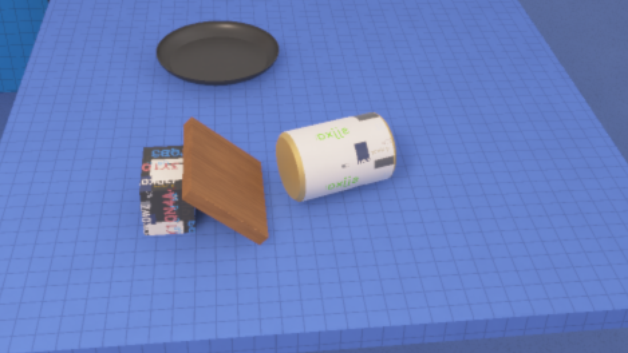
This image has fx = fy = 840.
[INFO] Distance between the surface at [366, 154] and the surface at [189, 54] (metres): 0.36 meters
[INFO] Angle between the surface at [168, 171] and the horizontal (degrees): 0 degrees
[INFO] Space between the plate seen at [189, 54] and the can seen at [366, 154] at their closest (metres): 0.17 meters
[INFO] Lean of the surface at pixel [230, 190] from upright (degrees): 48 degrees
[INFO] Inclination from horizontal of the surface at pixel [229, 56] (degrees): 0 degrees
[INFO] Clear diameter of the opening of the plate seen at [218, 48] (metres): 0.16 meters
